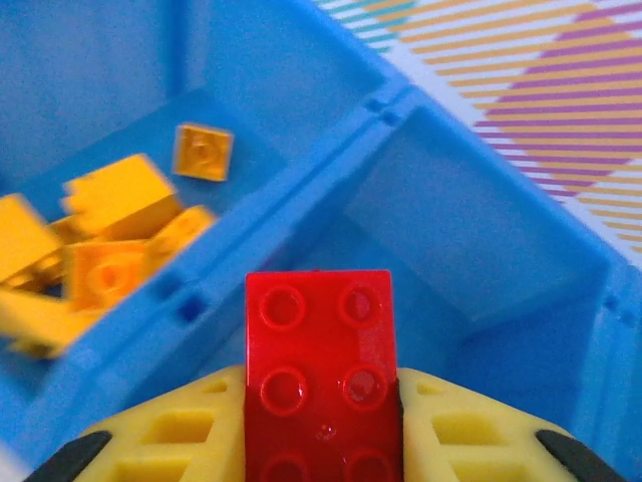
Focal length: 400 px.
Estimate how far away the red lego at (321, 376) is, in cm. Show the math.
Physical size ≈ 3.0 cm
Opposite edges: (247, 376), (396, 376)
Size in pixels = 396 - 247 = 149 px
Depth = focal length × physical size / size in pixels = 400 × 3.0 / 149 = 8.1 cm
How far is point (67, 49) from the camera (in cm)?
20.0
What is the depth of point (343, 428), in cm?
7.7
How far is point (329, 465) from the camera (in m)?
0.076
